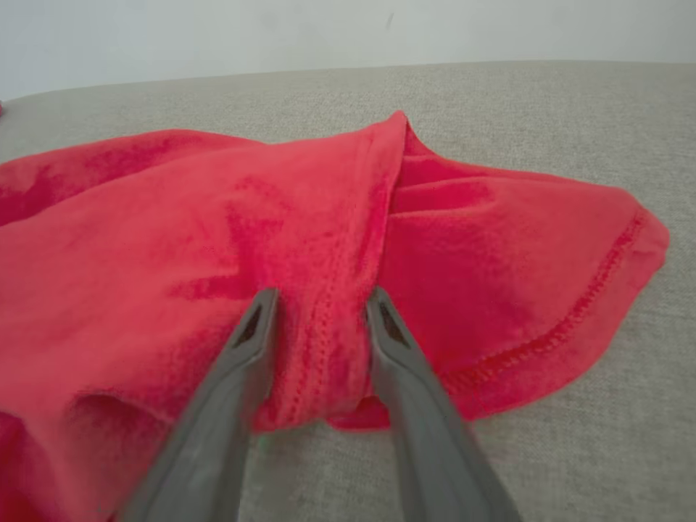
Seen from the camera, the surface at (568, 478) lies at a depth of nine centimetres.
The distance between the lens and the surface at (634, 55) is thirty-nine centimetres.
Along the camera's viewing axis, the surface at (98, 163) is seventeen centimetres out.
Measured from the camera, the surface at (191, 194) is fifteen centimetres away.
